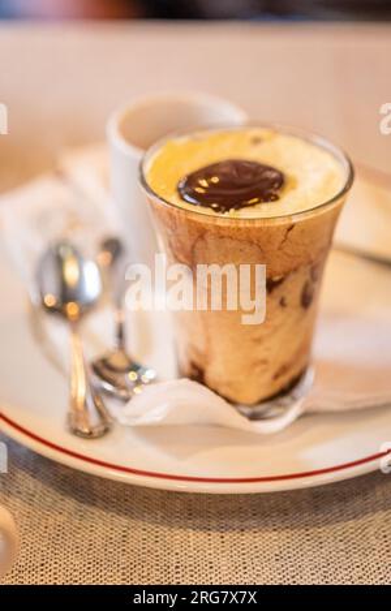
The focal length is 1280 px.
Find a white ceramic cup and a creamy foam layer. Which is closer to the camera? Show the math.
White ceramic cup: at (140, 138), depth ≈ 54.1 cm
Creamy foam layer: at (250, 146), depth ≈ 47.5 cm
Comparison: 47.5 < 54.1
Answer: creamy foam layer
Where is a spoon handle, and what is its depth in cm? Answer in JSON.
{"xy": [84, 395], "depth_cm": 45.2}
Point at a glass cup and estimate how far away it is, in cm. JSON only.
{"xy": [287, 287], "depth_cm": 44.5}
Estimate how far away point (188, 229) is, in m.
0.431
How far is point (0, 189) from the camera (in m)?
0.597
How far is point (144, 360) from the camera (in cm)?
49.0
